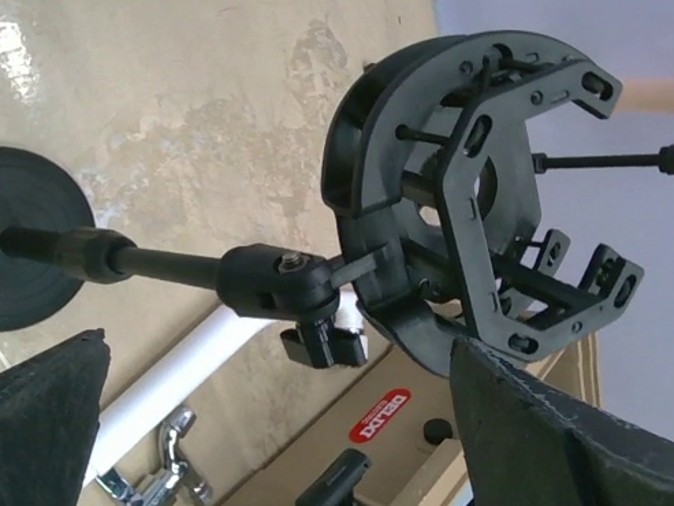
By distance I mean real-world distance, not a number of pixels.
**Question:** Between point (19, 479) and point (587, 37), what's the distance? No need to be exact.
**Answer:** about 26 inches

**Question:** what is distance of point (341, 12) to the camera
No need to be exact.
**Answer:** about 22 inches

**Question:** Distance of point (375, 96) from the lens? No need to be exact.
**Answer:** about 6 inches

